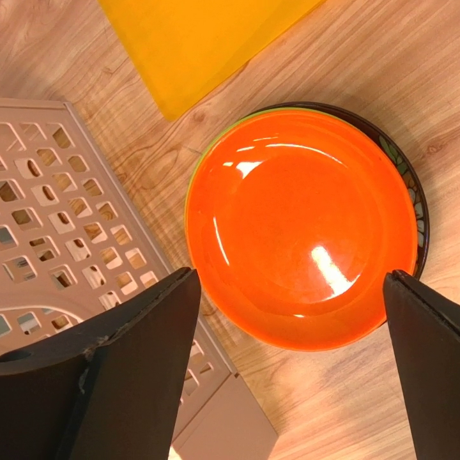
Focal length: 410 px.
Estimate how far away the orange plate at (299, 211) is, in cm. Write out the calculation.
Actual size ≈ 14.8 cm
Edges: (244, 329), (353, 127)
Apparent size = √((353 - 244)² + (329 - 127)²) = 230 px
Depth = focal length × actual size / apparent size = 410 × 14.8 / 230 = 26.4 cm
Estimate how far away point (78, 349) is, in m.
0.08
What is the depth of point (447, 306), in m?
0.10
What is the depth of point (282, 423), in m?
0.33
